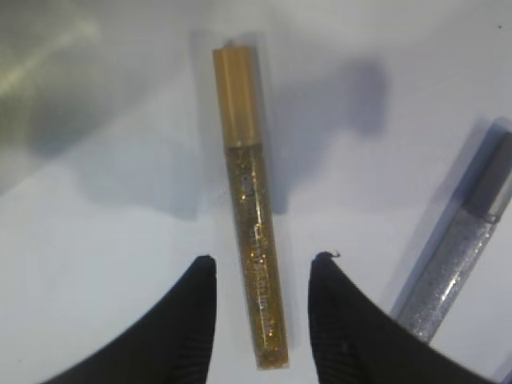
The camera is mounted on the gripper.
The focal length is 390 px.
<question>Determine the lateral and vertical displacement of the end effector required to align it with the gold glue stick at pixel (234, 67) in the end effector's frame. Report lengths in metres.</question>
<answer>0.010 m to the left; 0.060 m up</answer>
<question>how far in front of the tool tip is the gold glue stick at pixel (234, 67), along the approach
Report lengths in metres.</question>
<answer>0.041 m</answer>
